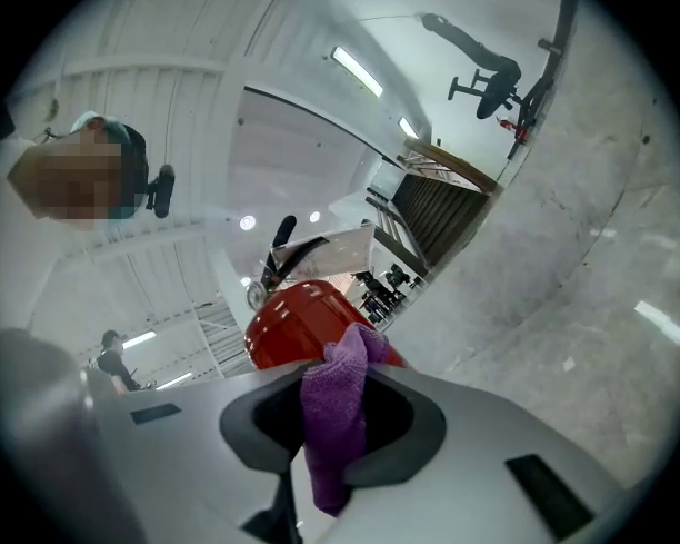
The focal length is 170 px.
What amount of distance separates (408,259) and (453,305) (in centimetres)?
189.0

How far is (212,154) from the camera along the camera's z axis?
144.2 cm

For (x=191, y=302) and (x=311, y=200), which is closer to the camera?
(x=191, y=302)

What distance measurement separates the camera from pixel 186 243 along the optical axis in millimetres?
1956

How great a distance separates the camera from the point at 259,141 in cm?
379.4

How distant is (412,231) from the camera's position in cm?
305.4

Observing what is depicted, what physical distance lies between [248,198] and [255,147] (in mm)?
1591

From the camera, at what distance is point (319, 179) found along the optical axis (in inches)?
242.07

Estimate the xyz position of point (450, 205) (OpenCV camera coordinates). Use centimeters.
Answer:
(163.4, -99.6, 212.8)

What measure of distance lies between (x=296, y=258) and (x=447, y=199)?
2.92 meters

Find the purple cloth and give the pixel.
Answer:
[337, 424]

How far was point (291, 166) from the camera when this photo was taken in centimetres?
507.0

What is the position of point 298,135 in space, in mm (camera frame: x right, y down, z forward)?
(-1317, -4344, 4393)

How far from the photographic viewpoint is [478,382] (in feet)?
1.03

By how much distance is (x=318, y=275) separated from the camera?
25.8 centimetres

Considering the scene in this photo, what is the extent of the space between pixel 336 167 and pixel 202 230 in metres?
5.94

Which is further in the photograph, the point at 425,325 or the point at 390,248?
the point at 390,248
